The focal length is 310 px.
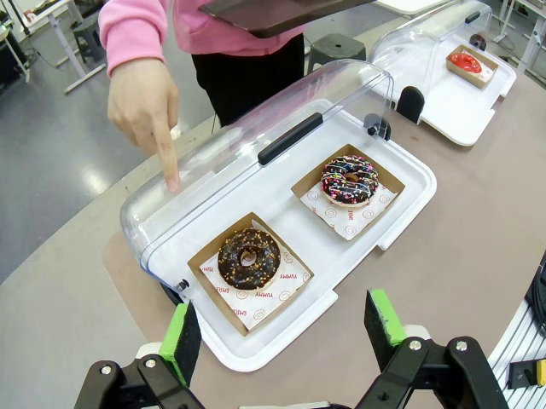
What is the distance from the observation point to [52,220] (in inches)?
65.54

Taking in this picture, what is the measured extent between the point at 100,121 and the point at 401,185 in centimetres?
234.0

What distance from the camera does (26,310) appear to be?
1346 mm

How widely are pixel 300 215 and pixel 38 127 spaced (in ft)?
9.588

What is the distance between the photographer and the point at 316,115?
339 mm

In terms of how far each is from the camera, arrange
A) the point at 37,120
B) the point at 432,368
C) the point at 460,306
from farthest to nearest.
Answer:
the point at 37,120 → the point at 460,306 → the point at 432,368

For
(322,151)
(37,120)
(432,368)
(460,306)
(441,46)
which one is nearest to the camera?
(432,368)

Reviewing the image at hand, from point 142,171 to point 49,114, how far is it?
1.566m

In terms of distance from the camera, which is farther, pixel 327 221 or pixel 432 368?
pixel 327 221

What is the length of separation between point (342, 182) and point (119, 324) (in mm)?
1333

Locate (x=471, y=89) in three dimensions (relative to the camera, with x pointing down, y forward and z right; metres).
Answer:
(-0.297, 0.618, 0.496)

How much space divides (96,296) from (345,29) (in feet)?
9.514

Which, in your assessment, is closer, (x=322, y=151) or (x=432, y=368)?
(x=432, y=368)

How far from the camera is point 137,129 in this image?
322mm

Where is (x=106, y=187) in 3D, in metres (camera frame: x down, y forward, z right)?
(-0.137, 1.746, -1.048)

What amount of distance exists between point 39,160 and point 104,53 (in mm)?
1459

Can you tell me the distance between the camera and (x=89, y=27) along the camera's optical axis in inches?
92.70

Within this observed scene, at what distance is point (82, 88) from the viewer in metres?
2.420

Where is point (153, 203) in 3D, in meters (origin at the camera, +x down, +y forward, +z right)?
(-0.006, 0.328, -0.134)

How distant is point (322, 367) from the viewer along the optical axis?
1.265ft

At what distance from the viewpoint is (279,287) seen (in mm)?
441

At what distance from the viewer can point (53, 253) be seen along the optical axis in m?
1.526

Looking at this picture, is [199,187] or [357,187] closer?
[199,187]
